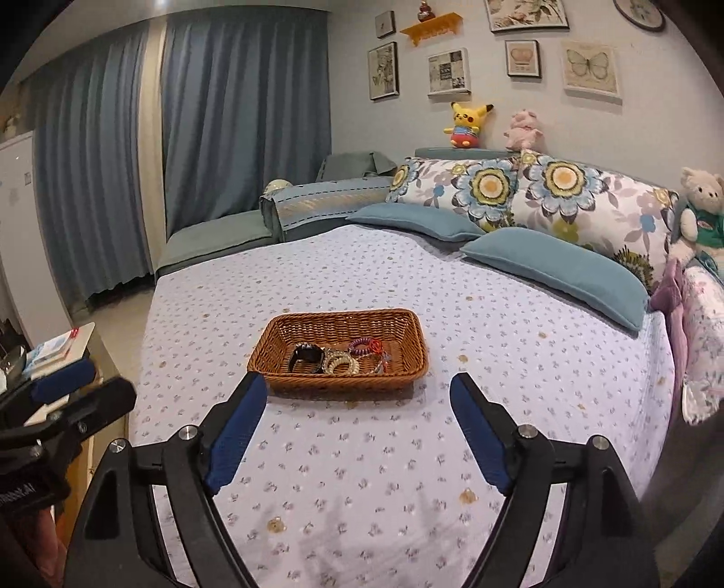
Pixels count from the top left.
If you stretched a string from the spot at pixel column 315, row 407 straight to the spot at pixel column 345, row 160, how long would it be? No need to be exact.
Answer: 2.1 metres
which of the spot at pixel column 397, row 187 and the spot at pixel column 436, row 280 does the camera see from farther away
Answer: The spot at pixel column 397, row 187
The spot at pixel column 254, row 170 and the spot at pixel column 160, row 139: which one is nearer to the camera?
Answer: The spot at pixel column 160, row 139
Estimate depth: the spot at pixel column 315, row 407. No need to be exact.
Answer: 0.4 metres
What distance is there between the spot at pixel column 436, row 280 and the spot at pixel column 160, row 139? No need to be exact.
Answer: 2.2 metres
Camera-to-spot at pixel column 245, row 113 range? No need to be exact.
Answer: 1.8 metres
